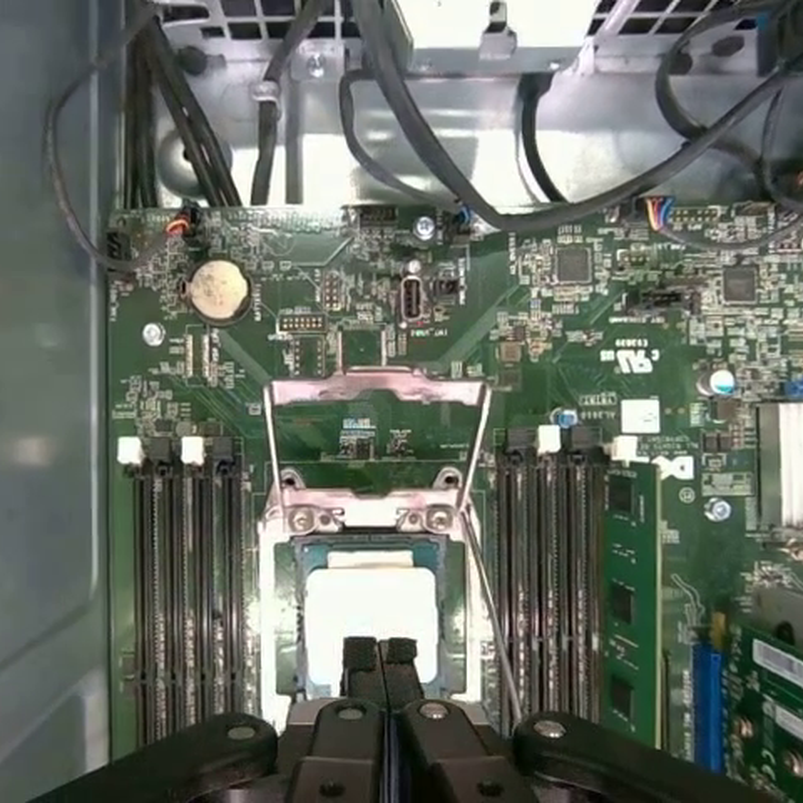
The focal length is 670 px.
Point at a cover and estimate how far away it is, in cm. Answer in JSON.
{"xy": [378, 390], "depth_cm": 23.0}
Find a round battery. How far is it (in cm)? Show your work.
Position in the image: (216, 290)
Edges: (197, 268), (240, 311)
Apparent span = sqrt((240 - 197)^2 + (311 - 268)^2) = 61 px
Real span ≈ 2.1 cm
Depth = focal length * real span / apparent span = 670 * 2.1 / 61 = 23.1 cm
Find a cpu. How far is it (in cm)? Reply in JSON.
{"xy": [372, 608], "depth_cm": 21.9}
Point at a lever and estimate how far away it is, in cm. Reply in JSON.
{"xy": [480, 586], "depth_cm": 22.6}
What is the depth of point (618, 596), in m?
0.21
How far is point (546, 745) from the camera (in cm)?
10.2
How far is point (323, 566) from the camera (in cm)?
22.3
